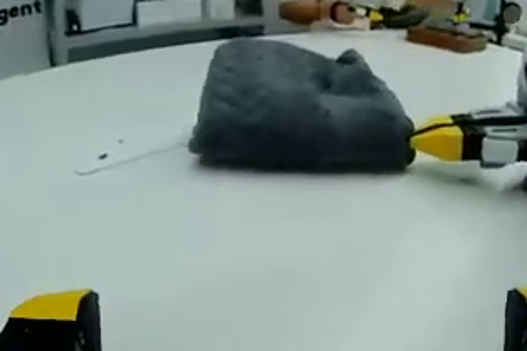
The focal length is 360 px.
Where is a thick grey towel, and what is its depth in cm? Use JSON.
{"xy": [282, 106], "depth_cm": 29.7}
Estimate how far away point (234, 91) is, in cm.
29.9
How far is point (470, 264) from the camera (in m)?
0.201
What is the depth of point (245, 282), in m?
0.186
